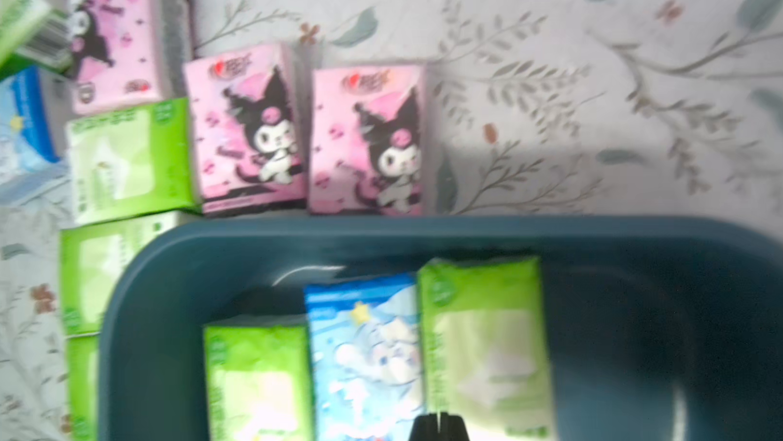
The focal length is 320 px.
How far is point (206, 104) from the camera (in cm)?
15.4
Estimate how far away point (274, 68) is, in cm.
15.0
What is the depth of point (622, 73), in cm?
15.1
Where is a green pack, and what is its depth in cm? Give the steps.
Location: (485, 350)
Edge pixels: (425, 361), (547, 351)
Span in the image = √((547 - 425)² + (361 - 351)²) = 122 px
Actual span ≈ 4.9 cm
Distance from the camera = focal length × actual span / span in the image = 320 × 4.9 / 122 = 12.9 cm
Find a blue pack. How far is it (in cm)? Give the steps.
Location: (363, 316)
Edge pixels: (313, 374), (422, 365)
Span in the image = √((422 - 313)² + (374 - 365)²) = 109 px
Actual span ≈ 4.9 cm
Distance from the camera = focal length × actual span / span in the image = 320 × 4.9 / 109 = 14.4 cm
